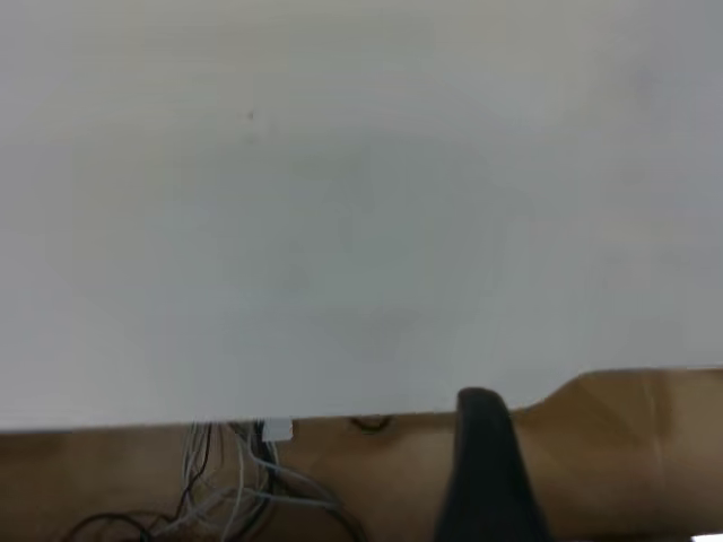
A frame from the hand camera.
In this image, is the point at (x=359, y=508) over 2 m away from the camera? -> no
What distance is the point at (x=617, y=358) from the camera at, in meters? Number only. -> 0.497
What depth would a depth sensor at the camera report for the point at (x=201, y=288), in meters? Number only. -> 0.520
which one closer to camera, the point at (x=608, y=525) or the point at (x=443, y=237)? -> point at (x=443, y=237)
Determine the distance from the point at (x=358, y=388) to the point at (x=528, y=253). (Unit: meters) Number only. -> 0.161
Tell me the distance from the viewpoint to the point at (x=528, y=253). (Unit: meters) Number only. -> 0.516
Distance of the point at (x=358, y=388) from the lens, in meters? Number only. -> 0.499
